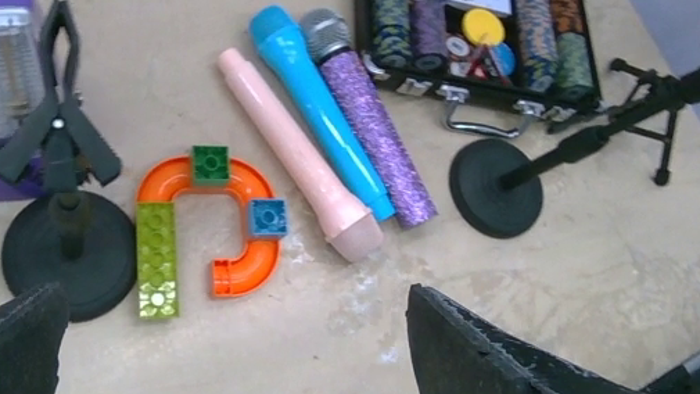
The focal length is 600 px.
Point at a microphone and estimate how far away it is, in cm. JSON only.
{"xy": [322, 24], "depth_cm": 58.7}
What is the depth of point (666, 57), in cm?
81.8
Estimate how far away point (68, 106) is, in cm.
24.4
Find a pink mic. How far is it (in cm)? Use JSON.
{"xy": [347, 219], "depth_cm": 52.8}
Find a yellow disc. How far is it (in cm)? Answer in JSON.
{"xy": [481, 24], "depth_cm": 67.9}
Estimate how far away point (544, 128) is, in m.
0.689
